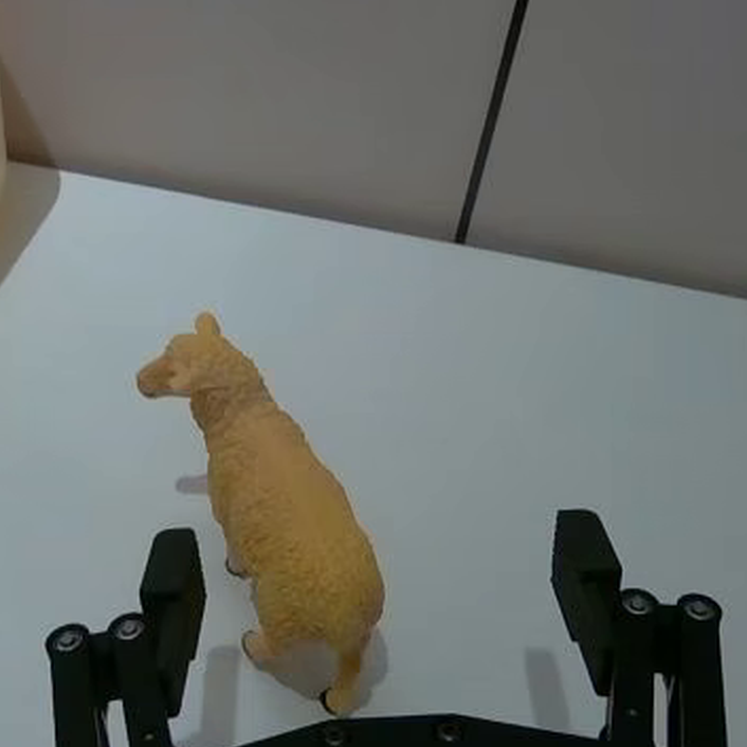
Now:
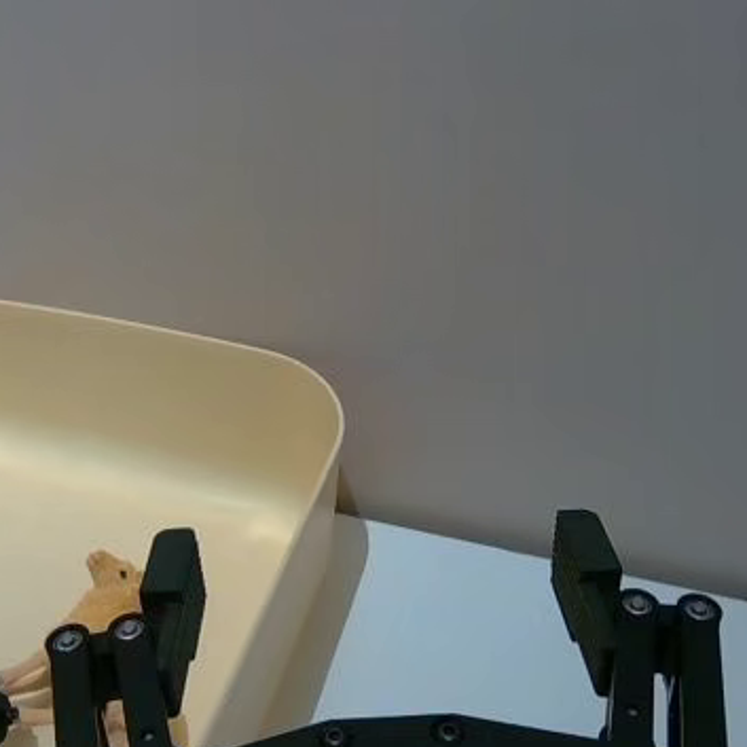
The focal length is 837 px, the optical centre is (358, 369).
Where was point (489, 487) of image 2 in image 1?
[186, 115]
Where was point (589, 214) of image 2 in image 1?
out of view
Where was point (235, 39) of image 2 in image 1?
out of view
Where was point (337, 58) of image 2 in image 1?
out of view
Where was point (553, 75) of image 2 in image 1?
out of view
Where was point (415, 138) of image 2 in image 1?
out of view
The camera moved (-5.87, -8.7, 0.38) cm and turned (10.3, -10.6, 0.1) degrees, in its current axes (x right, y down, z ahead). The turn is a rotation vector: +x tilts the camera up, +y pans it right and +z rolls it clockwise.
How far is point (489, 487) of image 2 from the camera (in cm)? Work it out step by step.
Match in image 1: (186, 115)
Lens distortion: small
With the camera's turn undone = (186, 115) rotated by (-10.3, 10.6, -0.1) degrees = (347, 276)
Disparity in y = 276 - 487 = -211 px
Pixels from centre = 276 - 369 = -93 px
Depth = (focal length · move down - pixels from centre · move ahead) / disparity = (837 · (-8.7) - (-93) · 0.38) / (-211) = (-7281.9 - (-35.34)) / (-211) = -7246.56 / (-211) = 34.3 cm
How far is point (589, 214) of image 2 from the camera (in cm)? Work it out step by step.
Match in image 1: out of view, so can't triangulate
Depth by eye ≈ 25.5 cm
